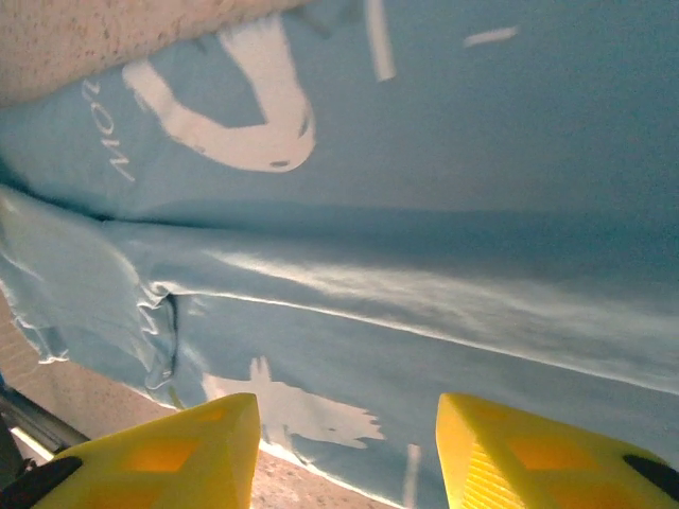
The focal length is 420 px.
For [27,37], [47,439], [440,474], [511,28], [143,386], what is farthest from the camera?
[47,439]

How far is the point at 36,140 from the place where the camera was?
0.857ft

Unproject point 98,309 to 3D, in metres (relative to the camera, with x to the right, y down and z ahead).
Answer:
(-0.169, 0.035, 0.286)

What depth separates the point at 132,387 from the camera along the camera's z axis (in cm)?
32.1

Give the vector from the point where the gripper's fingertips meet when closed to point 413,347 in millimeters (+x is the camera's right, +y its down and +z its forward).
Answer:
(27, 0, 71)

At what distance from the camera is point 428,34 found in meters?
0.120

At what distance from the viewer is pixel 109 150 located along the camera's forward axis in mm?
222

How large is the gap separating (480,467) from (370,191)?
0.336ft

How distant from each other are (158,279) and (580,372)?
185 mm

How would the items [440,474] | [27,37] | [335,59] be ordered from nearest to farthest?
[335,59]
[440,474]
[27,37]

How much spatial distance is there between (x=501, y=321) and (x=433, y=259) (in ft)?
0.101

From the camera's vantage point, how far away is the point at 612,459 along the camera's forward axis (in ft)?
0.200

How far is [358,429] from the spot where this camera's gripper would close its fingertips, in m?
0.115

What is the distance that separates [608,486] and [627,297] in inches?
3.07

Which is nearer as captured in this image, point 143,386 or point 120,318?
point 120,318

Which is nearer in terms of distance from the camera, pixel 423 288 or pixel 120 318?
pixel 423 288

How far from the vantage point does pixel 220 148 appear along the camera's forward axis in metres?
0.178

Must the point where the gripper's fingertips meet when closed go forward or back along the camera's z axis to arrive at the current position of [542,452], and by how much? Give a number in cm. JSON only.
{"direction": "back", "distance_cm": 2.4}

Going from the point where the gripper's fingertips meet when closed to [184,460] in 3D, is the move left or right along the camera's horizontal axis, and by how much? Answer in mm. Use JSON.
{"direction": "left", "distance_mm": 26}

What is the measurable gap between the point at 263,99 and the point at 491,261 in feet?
0.330

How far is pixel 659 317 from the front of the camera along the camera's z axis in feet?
0.376

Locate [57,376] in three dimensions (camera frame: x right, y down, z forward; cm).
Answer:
(-30.2, 12.6, 43.8)

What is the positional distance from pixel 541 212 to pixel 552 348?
0.149 ft

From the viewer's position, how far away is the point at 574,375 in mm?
133

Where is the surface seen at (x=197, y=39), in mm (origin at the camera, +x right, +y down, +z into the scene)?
(-57, -88, 165)

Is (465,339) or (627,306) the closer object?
(627,306)

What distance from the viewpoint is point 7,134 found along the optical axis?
0.279m
